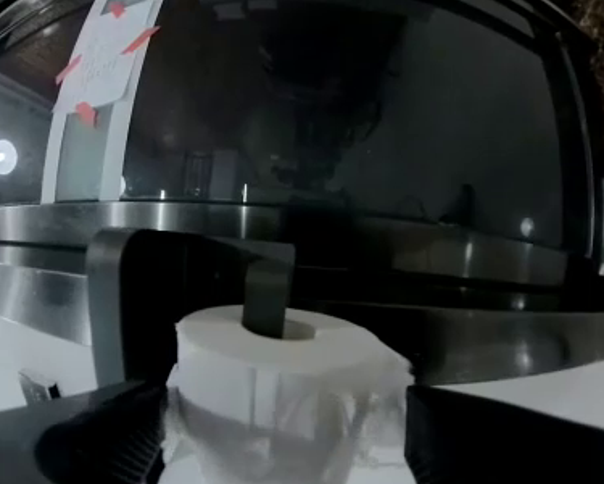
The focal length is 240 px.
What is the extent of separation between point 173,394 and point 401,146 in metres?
0.460

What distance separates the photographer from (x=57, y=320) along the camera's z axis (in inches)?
6.75

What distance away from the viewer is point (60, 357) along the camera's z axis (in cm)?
21.2

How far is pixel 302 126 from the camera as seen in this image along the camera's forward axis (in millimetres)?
402

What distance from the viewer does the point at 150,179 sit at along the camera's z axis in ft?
1.296

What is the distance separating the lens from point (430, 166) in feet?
1.338

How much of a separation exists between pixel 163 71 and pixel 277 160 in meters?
0.309

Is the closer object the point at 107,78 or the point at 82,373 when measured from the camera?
the point at 82,373

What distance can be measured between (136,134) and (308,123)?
327mm

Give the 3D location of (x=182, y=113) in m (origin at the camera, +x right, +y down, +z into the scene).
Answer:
(-0.214, -0.242, 0.396)

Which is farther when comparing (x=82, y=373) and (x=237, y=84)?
(x=237, y=84)

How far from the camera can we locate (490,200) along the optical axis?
1.351 ft

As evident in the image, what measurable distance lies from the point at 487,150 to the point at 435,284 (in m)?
0.285

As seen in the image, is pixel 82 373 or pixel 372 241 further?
pixel 372 241

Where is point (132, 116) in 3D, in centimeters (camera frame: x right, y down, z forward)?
(-32.5, -25.7, 39.2)

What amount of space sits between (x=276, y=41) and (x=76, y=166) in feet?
1.577

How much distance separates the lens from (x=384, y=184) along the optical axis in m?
0.405

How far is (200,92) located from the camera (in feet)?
1.301

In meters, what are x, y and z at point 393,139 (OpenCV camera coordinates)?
(0.161, -0.180, 0.406)

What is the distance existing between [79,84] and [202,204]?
0.456 metres

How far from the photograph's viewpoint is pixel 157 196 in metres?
0.395
